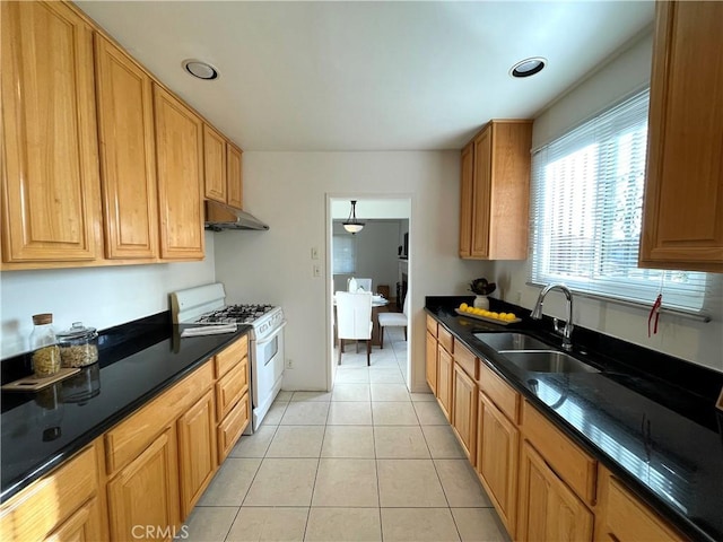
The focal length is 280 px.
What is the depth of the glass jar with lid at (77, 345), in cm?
132.3
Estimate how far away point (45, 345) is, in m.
1.21
